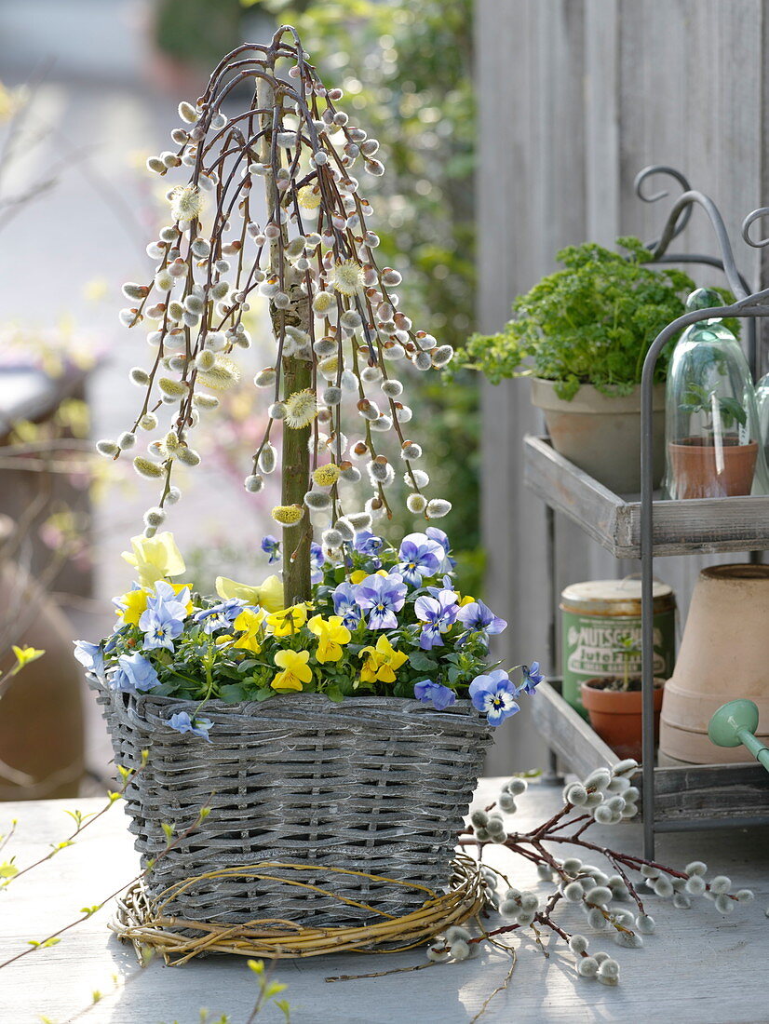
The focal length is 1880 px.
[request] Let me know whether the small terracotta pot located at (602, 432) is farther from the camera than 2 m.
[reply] no
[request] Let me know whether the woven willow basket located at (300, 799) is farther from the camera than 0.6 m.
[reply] yes
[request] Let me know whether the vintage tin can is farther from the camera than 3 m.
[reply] no
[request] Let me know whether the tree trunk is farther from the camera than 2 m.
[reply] no
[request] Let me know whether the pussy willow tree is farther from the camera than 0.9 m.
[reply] yes
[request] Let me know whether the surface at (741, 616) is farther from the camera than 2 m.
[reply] no
